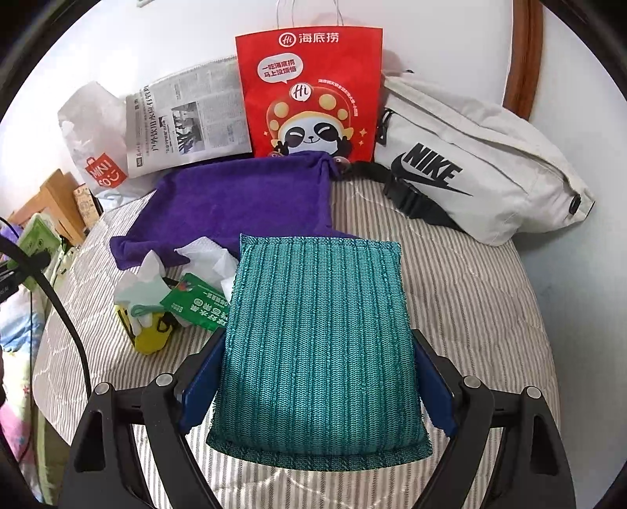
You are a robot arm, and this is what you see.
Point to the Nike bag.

470,157

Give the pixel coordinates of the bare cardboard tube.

Can't see any bare cardboard tube

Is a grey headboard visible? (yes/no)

No

